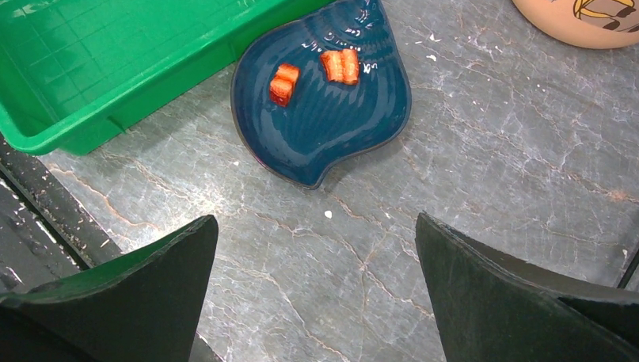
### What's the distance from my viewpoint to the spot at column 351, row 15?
13.4in.

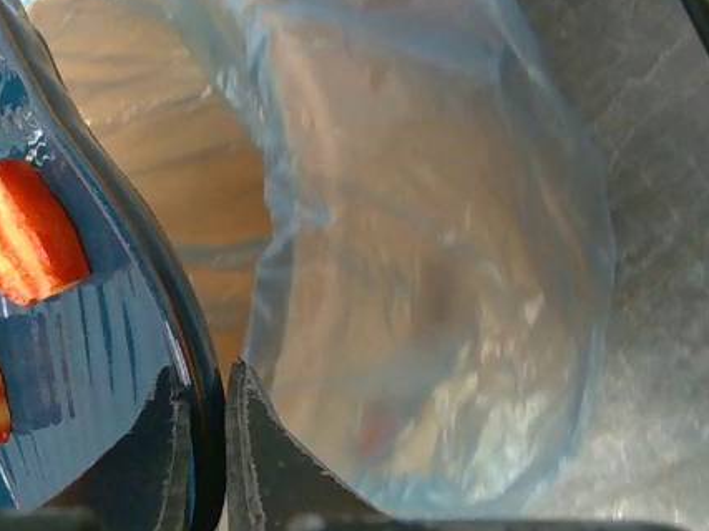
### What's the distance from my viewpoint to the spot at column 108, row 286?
6.3in.

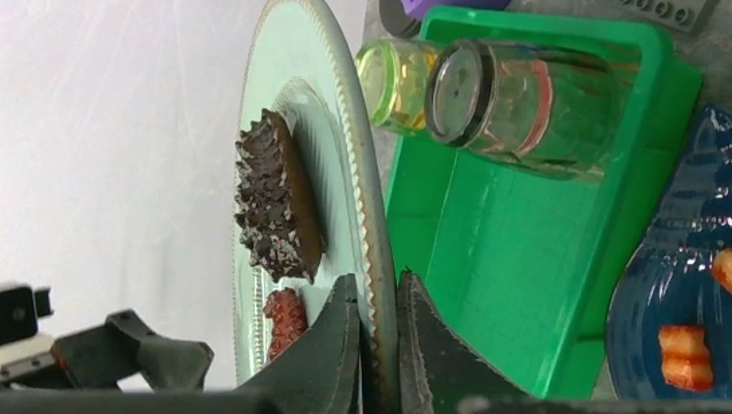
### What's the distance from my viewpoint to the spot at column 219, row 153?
30.5in.

